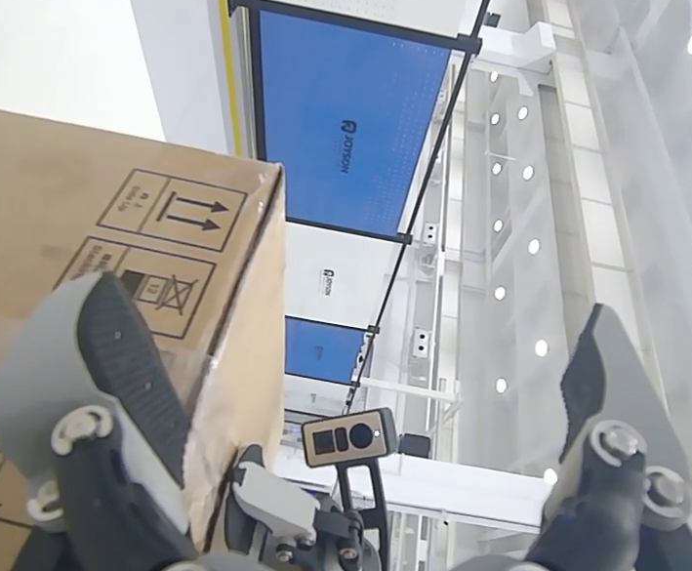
depth of the point at [665, 166]: 19 feet
camera-to-point at [431, 250] distance: 26 feet
the point at [109, 452] / the point at [371, 227] distance: 10 feet
distance camera to the point at [412, 42]: 7 feet
point-to-point distance the point at [665, 166]–the point at [622, 407]: 24 feet
range to the point at [371, 227]: 10 feet
